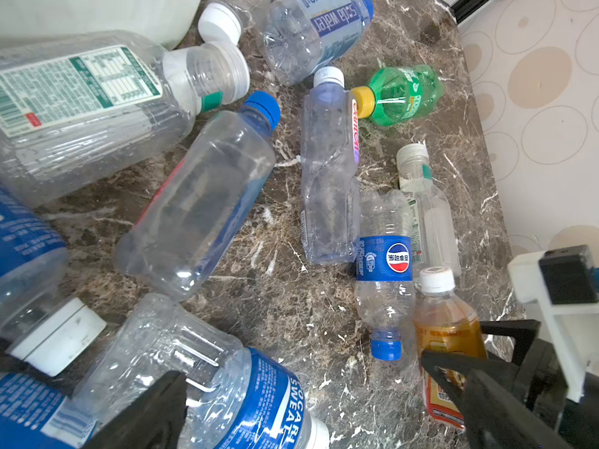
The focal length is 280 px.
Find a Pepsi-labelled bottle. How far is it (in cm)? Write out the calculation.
Position in the image: (384, 285)
Endpoints: (356, 276), (411, 274)
Span in pixels = sqrt((411 - 356)^2 + (276 - 274)^2) = 55 px
Physical span: about 5.4 cm
Distance = focal length * physical span / span in pixels = 280 * 5.4 / 55 = 27.5 cm
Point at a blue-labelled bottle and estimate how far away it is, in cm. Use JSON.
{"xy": [174, 247], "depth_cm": 15.8}
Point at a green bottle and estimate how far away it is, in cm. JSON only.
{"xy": [403, 93], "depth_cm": 32.2}
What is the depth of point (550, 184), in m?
0.56
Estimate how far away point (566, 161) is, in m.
0.54
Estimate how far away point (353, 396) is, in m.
0.28
